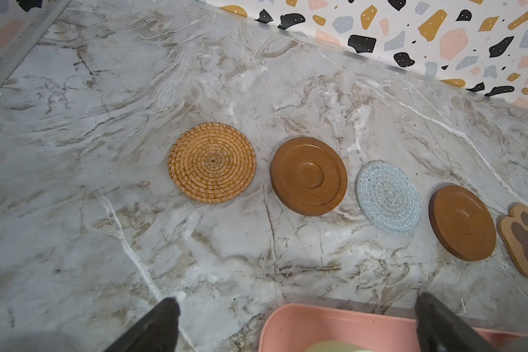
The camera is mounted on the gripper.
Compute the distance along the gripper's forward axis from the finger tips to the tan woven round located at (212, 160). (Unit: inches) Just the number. 8.9
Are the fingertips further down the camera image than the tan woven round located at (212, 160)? yes
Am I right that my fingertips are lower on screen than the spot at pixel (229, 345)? no
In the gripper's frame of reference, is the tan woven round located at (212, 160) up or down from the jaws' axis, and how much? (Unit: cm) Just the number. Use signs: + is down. 3.7
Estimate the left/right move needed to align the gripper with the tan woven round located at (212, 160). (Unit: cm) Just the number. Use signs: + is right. -10.4
